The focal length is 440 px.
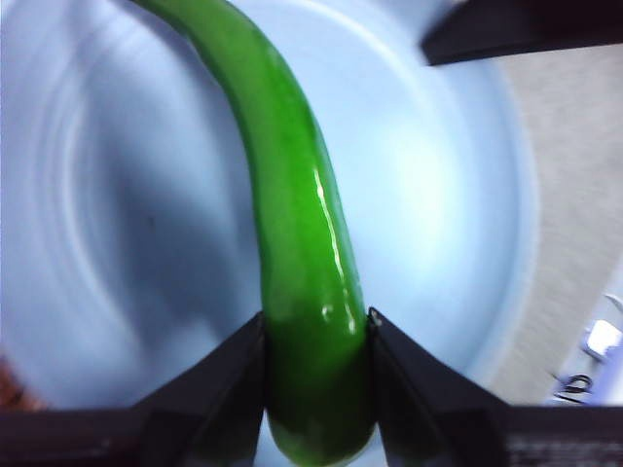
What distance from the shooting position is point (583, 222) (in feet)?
1.125

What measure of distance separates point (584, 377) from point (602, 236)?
0.109m

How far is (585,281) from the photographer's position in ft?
1.084

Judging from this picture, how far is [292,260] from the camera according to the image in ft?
0.399

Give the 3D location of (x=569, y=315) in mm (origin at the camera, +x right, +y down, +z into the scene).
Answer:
(181, 59, 321)

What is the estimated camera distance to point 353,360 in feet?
0.372

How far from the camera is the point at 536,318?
1.031 ft

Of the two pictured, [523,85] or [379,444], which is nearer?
[379,444]

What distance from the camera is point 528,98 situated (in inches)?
14.23

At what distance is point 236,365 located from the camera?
96mm

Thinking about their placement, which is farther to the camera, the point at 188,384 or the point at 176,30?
the point at 176,30

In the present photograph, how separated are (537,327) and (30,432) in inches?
12.76

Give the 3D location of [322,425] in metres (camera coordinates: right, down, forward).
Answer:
(0.001, 0.048, 0.110)

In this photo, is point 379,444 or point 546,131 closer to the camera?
point 379,444

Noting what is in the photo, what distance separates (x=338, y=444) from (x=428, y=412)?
0.039m

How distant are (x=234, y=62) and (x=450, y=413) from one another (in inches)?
5.18

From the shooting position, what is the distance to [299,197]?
12.9 cm

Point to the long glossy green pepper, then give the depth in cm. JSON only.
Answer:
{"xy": [292, 225], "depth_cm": 12.5}
